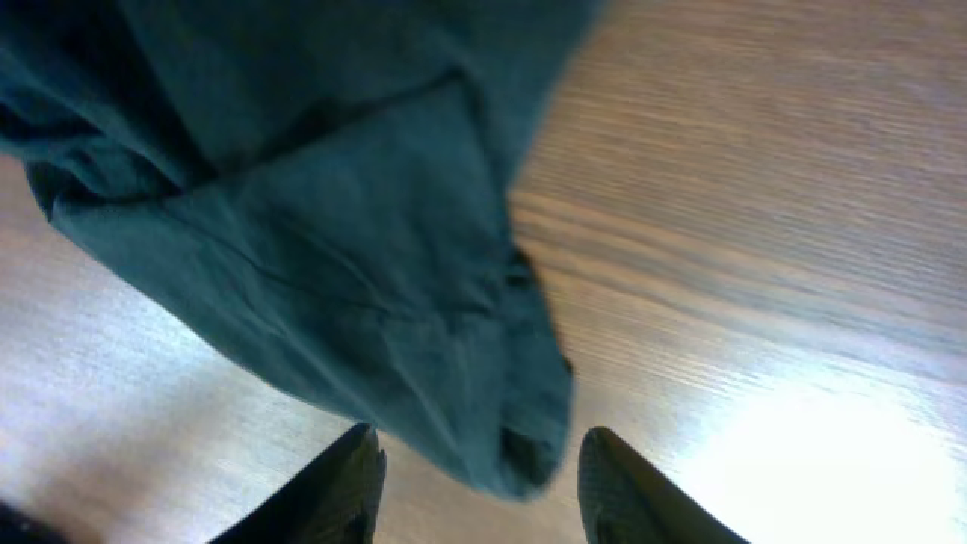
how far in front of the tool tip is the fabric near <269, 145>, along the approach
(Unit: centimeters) Approx. 14.1 cm.
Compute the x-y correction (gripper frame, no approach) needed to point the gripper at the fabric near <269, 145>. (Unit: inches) Left 3.6 in, up 1.3 in.
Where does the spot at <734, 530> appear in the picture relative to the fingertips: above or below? Below.
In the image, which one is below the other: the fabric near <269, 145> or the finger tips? The finger tips.
